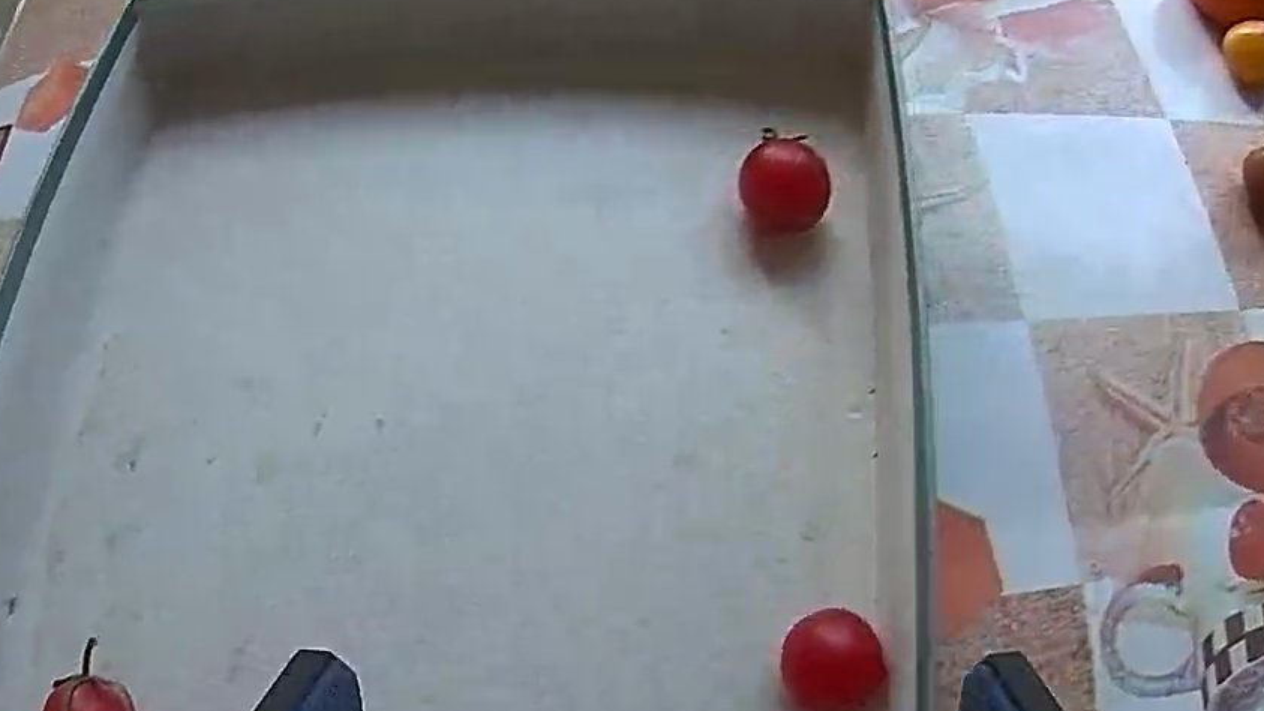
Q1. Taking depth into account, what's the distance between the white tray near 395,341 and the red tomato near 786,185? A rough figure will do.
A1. Close to 10cm.

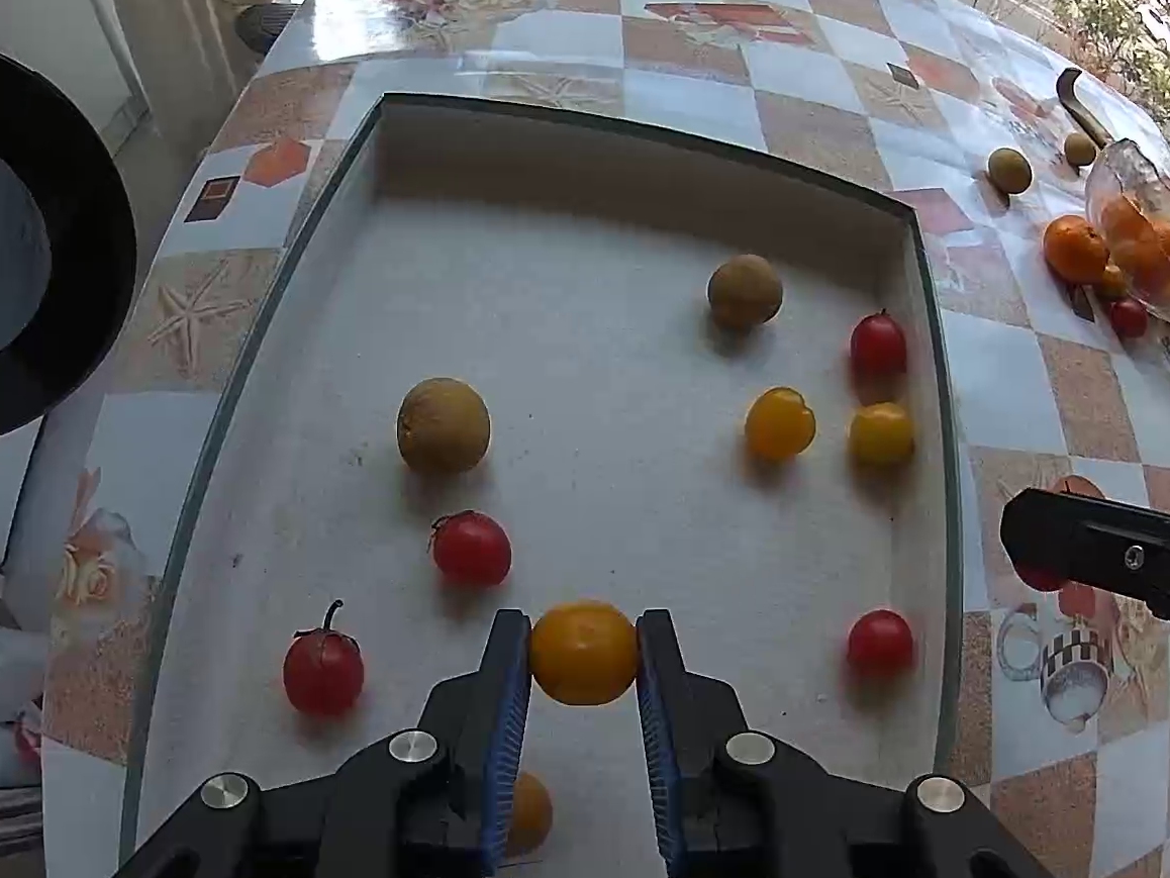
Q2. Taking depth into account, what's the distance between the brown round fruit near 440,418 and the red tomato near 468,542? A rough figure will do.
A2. Close to 3cm.

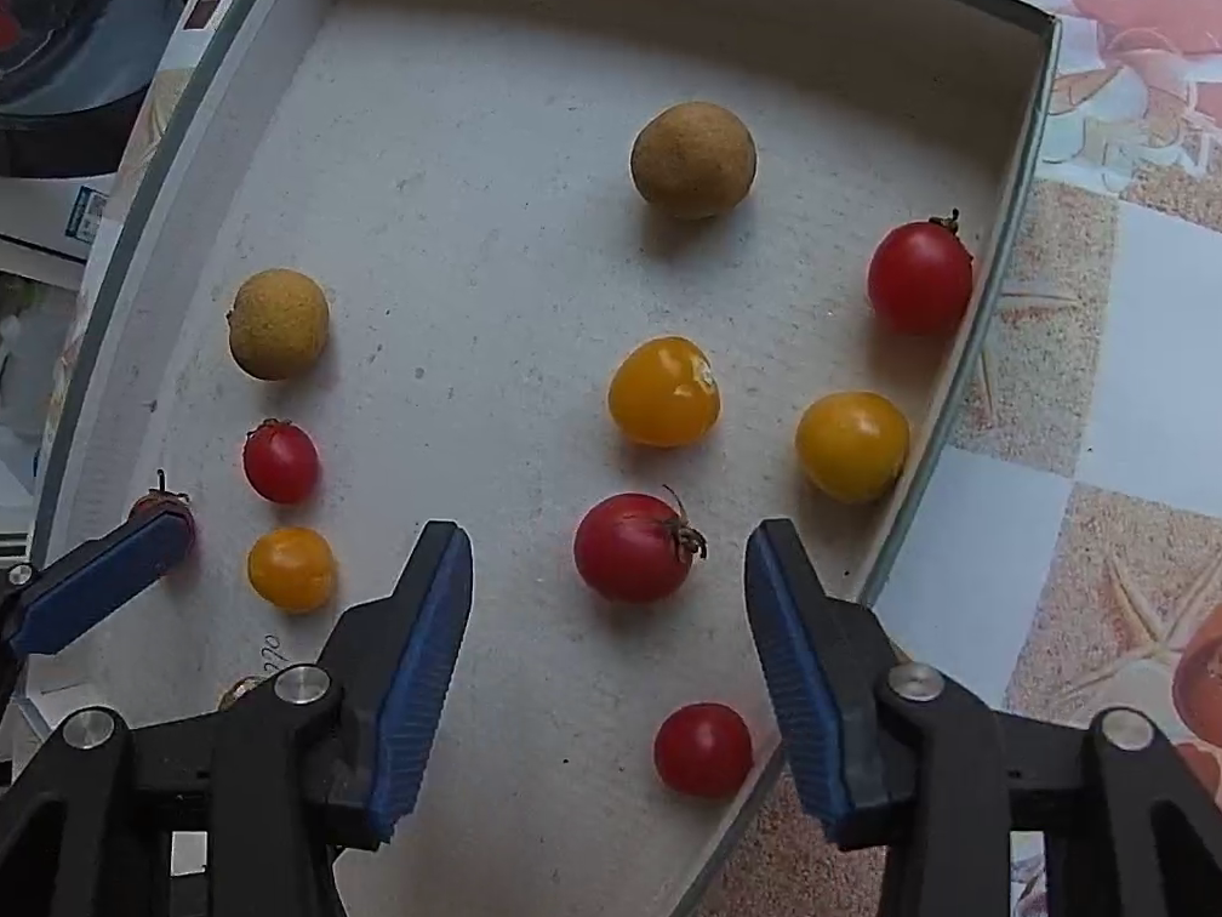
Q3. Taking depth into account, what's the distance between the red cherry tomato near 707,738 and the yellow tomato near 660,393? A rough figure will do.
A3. Close to 7cm.

